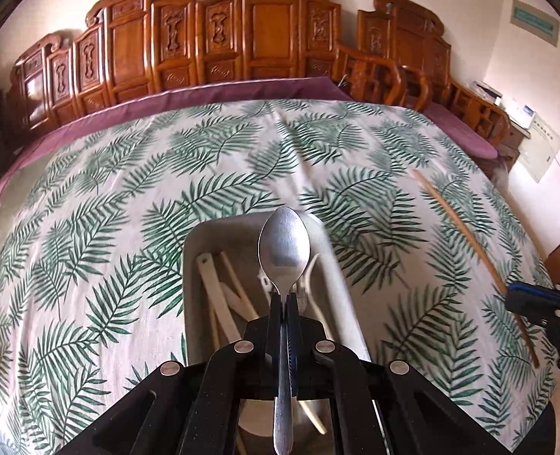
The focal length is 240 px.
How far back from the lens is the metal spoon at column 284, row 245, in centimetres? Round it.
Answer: About 14 cm
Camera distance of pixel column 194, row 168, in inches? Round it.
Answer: About 13 in
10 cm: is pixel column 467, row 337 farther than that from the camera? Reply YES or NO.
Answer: YES
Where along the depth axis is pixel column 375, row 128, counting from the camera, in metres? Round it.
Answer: About 0.47 m
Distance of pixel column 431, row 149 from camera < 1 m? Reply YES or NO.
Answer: YES
